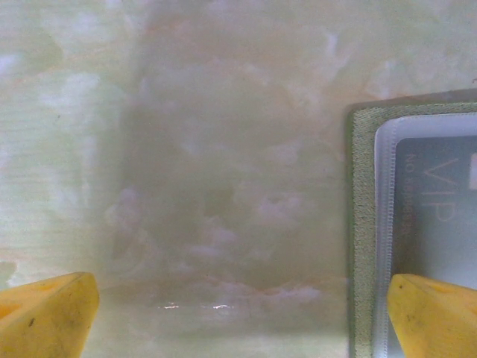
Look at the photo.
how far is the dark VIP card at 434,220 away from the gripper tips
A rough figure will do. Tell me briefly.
7 cm away.
